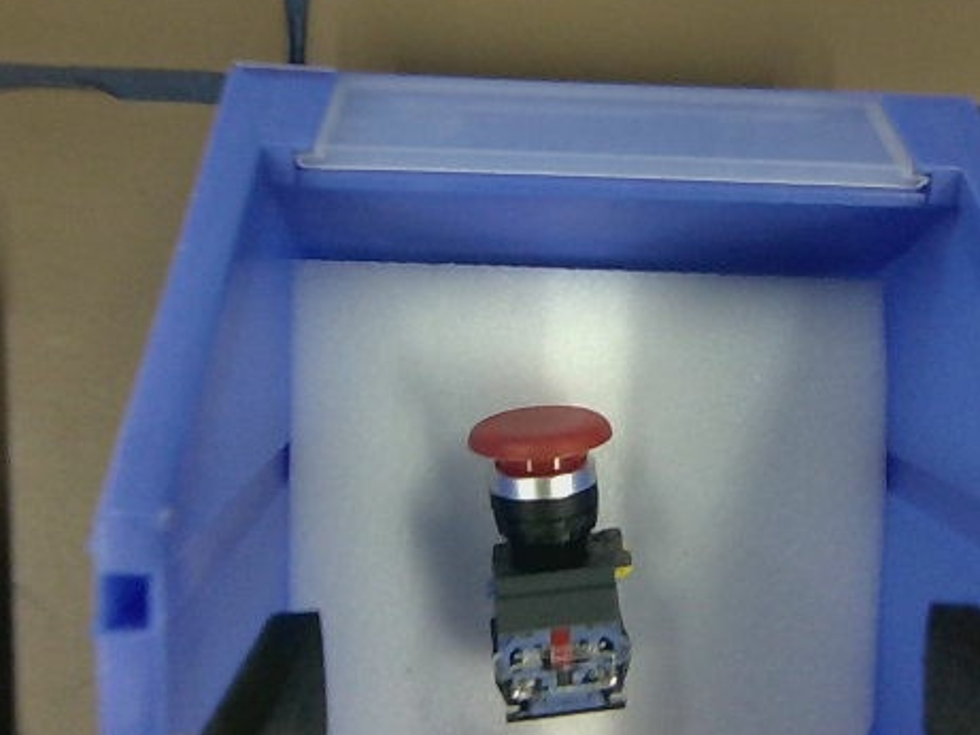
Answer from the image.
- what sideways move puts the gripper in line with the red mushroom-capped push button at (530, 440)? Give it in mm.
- About 16 millimetres left.
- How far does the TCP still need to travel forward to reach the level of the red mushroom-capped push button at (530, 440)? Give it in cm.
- 9.9 centimetres.
